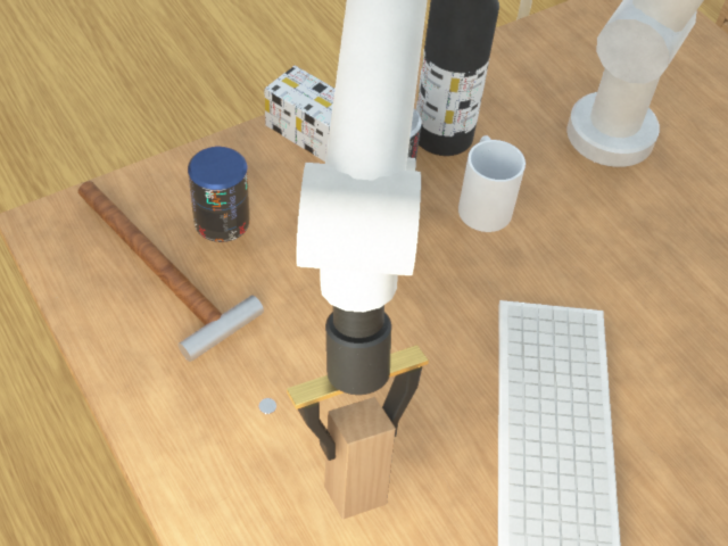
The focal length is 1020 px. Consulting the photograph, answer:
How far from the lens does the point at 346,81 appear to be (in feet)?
2.624

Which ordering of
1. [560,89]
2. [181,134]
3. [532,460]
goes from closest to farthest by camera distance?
[532,460] < [560,89] < [181,134]

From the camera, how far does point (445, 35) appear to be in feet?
4.226

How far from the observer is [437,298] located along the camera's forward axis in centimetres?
129.6

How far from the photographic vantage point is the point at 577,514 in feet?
3.646

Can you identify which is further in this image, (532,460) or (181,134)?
(181,134)

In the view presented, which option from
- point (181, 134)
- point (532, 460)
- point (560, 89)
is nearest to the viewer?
point (532, 460)

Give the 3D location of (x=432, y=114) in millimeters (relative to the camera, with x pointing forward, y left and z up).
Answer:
(1396, -94, 218)

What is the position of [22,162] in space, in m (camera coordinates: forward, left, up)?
(2.304, 0.776, 0.252)

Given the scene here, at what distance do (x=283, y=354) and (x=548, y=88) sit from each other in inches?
24.54

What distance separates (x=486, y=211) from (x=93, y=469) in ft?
3.097

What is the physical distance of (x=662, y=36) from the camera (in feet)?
4.169

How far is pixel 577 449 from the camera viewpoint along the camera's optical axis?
1.156 m

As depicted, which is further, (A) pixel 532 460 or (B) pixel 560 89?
(B) pixel 560 89

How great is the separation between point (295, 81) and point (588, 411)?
0.605 m

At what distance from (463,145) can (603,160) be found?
200 millimetres

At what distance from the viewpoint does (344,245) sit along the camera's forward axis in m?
0.777

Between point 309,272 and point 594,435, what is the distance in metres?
0.407

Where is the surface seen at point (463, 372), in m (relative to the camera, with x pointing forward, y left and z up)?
(1.231, -0.120, -0.120)

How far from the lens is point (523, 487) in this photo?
44.38 inches

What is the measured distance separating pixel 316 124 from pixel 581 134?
378 millimetres

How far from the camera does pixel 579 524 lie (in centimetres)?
110.4
